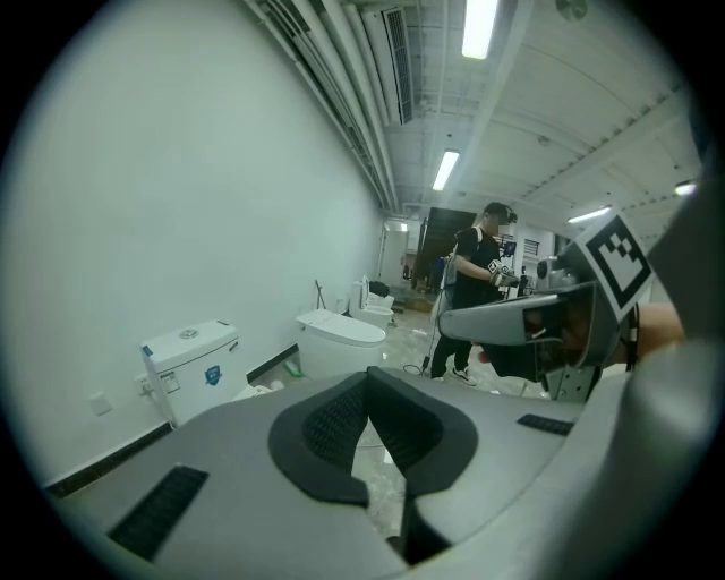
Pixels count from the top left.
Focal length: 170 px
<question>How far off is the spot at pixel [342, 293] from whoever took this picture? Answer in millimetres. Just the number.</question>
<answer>2611</answer>
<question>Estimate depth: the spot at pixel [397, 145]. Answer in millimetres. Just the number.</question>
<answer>2135</answer>
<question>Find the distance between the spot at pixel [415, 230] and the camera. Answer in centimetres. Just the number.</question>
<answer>449.6</answer>
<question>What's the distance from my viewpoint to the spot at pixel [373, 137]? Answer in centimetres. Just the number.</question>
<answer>168.7</answer>
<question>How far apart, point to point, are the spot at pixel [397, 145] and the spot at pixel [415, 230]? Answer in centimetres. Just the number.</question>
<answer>259.4</answer>
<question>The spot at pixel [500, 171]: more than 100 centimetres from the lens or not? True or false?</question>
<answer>true</answer>
